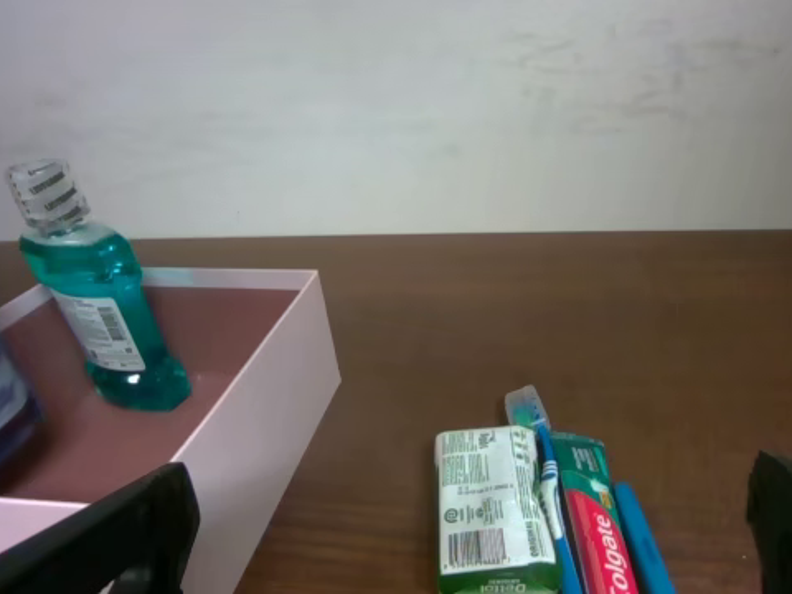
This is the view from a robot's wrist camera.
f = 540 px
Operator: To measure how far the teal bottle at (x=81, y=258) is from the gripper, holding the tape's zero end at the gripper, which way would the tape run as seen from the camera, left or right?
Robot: left
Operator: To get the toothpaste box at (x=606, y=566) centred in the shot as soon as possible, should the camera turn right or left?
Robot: right
